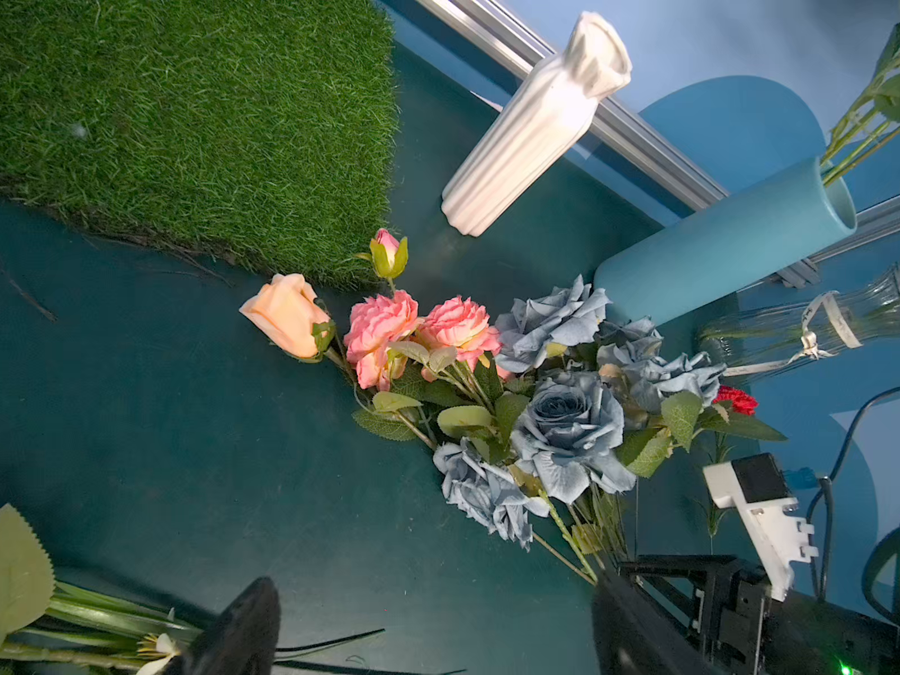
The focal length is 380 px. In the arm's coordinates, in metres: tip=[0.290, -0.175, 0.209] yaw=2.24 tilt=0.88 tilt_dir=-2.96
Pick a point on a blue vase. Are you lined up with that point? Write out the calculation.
Blue vase: at (784, 219)
Going straight down, the gripper lands at: (294, 518)
Offset right in the image ≈ 0.334 m
Offset up in the image ≈ 0.216 m
Image right, in the arm's axes = (cos(yaw), sin(yaw)) = (cos(2.24), sin(2.24)) = (-0.620, 0.784)
Image up, in the arm's axes = (-sin(yaw), cos(yaw)) = (-0.784, -0.620)
Move = offset right × image right + offset up × image up = 0.334 × (-0.620, 0.784) + 0.216 × (-0.784, -0.620) = (-0.376, 0.128) m
Target = tip + move = (0.290, -0.175) + (-0.376, 0.128) = (-0.086, -0.047) m
Distance to move = √((-0.376)² + 0.128²) = 0.397 m
Lined up (within 0.02 m)? 0.397 ≥ 0.02, so no
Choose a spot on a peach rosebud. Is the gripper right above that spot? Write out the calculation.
Peach rosebud: at (281, 310)
Going straight down, the gripper lands at: (294, 518)
Offset right in the image ≈ -0.027 m
Offset up in the image ≈ 0.121 m
Image right, in the arm's axes = (cos(yaw), sin(yaw)) = (cos(2.24), sin(2.24)) = (-0.620, 0.784)
Image up, in the arm's axes = (-sin(yaw), cos(yaw)) = (-0.784, -0.620)
Move = offset right × image right + offset up × image up = -0.027 × (-0.620, 0.784) + 0.121 × (-0.784, -0.620) = (-0.078, -0.096) m
Target = tip + move = (0.290, -0.175) + (-0.078, -0.096) = (0.212, -0.271) m
Distance to move = √((-0.078)² + (-0.096)²) = 0.124 m
Lined up (within 0.02 m)? 0.124 ≥ 0.02, so no
